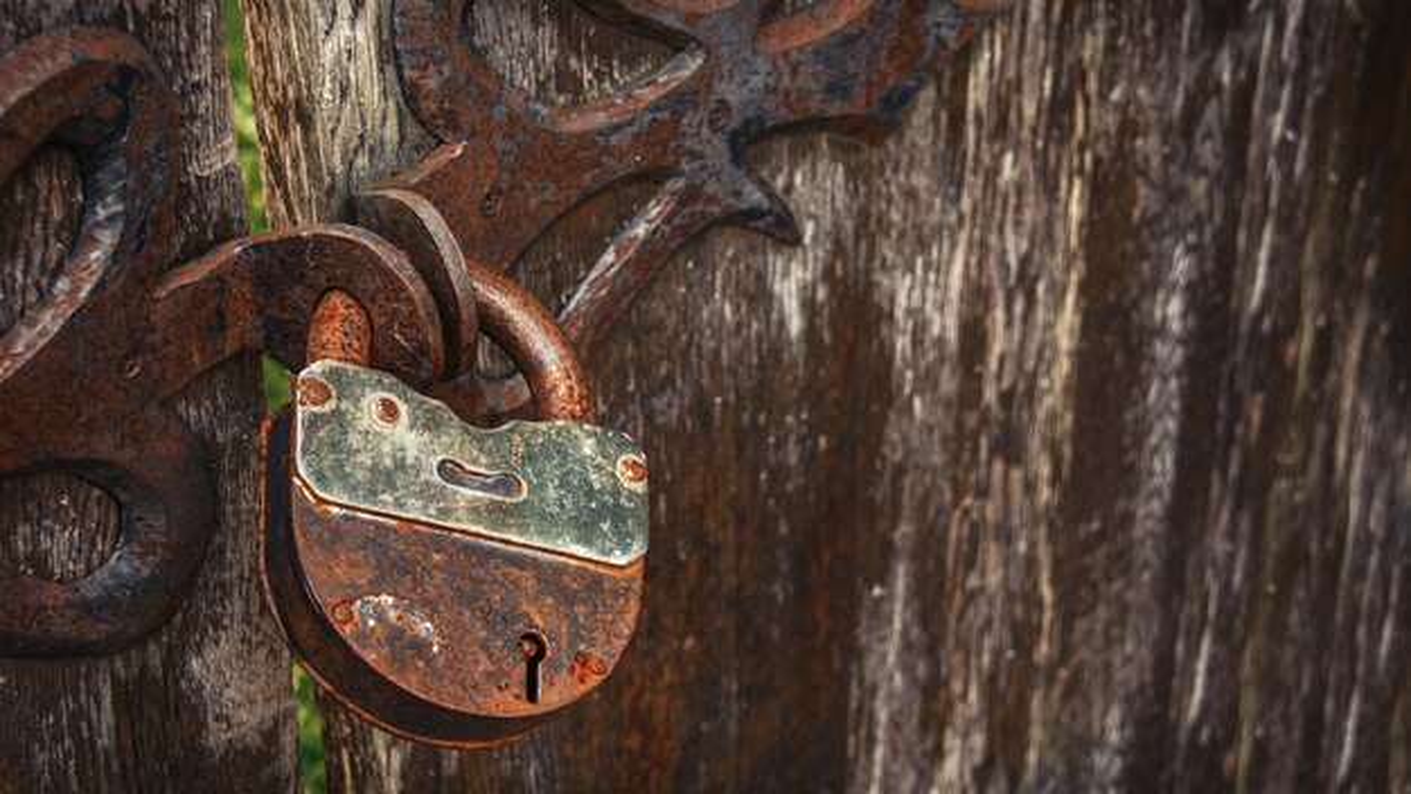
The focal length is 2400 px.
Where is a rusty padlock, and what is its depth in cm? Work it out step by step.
Pixel: (456, 542)
Edge pixels: (357, 353), (515, 736)
Size in pixels = √((515 − 357)² + (736 − 353)²) = 414 px
Actual size ≈ 8.0 cm
Depth = focal length × actual size / size in pixels = 2400 × 8.0 / 414 = 46.4 cm
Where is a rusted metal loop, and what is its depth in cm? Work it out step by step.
Pixel: (287, 303)
Edge pixels: (154, 307), (433, 298)
Size in pixels = √((433 − 154)² + (307 − 298)²) = 279 px
Actual size ≈ 5.9 cm
Depth = focal length × actual size / size in pixels = 2400 × 5.9 / 279 = 50.8 cm
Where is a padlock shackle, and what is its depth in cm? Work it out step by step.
Pixel: (497, 323)
Edge pixels: (314, 312), (580, 362)
Size in pixels = √((580 − 314)² + (362 − 312)²) = 271 px
Actual size ≈ 5.6 cm
Depth = focal length × actual size / size in pixels = 2400 × 5.6 / 271 = 49.6 cm
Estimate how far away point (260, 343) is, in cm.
51.9
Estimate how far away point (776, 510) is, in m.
0.66
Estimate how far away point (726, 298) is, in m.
0.62
